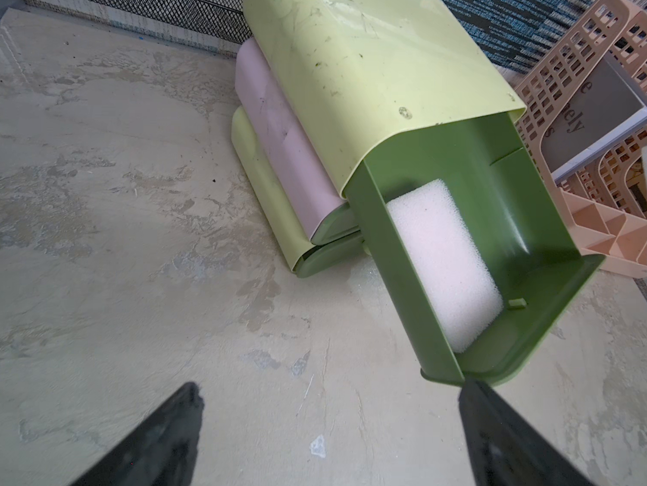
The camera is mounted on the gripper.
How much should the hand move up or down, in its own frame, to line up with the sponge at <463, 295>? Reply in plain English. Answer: The TCP, moving up or down in the end effector's frame to center on the sponge at <463, 295>, needs to go 4.8 centimetres down.
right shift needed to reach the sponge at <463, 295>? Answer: yes
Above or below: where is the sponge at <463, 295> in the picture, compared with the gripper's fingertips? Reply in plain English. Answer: In the picture, the sponge at <463, 295> is above the gripper's fingertips.
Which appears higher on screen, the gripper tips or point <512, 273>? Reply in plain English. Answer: Point <512, 273> is higher in the 2D image.
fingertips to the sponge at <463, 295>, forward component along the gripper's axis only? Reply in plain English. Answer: Moving straight along its axis, the tool tip reaches the level of the sponge at <463, 295> after 11.0 centimetres.
